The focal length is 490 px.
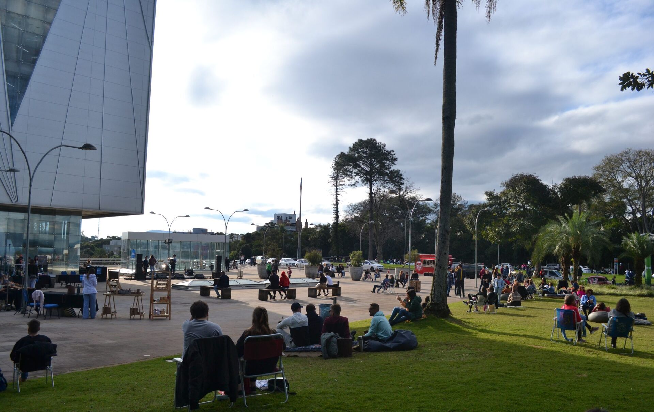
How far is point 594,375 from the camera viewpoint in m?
7.50

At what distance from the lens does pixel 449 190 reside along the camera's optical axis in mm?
14062

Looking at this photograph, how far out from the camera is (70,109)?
111ft

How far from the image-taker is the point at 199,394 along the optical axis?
202 inches

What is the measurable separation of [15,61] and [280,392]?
34.0 metres

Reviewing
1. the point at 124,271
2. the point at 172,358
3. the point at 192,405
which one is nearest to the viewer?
the point at 192,405

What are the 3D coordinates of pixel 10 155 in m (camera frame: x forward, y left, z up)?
(31.31, 20.39, 3.27)

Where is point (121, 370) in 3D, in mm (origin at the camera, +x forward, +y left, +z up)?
(7969, 3367, -2699)

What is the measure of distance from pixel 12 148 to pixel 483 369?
3339 centimetres

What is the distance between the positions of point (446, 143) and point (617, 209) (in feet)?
174

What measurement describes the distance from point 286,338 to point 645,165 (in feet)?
185

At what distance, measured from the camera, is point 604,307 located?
13602 millimetres

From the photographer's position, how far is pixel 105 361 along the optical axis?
8992 mm

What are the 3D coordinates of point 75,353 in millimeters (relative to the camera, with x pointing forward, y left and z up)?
(9672, 5009, -2930)

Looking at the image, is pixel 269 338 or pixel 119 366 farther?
pixel 119 366

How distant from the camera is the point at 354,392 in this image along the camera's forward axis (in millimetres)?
6367

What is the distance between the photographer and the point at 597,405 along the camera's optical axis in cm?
584

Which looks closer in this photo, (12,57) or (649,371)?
(649,371)

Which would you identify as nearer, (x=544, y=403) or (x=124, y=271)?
(x=544, y=403)

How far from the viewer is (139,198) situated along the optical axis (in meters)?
37.8

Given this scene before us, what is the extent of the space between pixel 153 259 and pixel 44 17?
59.7 ft

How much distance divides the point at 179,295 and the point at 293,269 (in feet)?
119

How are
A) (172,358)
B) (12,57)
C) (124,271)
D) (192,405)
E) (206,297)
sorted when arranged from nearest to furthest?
1. (192,405)
2. (172,358)
3. (206,297)
4. (12,57)
5. (124,271)
